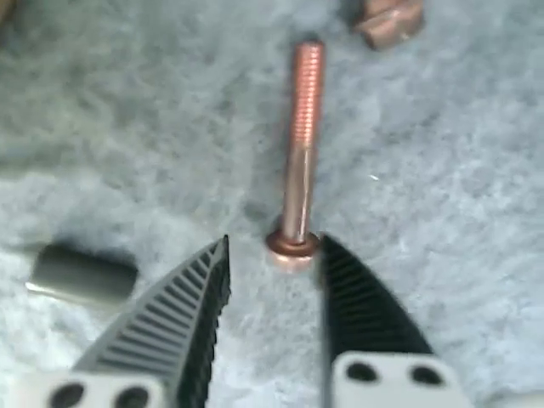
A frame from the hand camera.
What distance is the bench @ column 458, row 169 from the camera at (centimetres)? 13.4 centimetres.
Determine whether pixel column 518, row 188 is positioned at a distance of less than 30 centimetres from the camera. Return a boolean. True
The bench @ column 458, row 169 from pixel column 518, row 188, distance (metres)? 0.025 metres.
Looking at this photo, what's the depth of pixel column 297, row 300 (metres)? 0.161 metres.
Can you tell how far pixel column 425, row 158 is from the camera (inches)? 5.2 inches.
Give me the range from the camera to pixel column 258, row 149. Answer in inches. 5.0 inches.
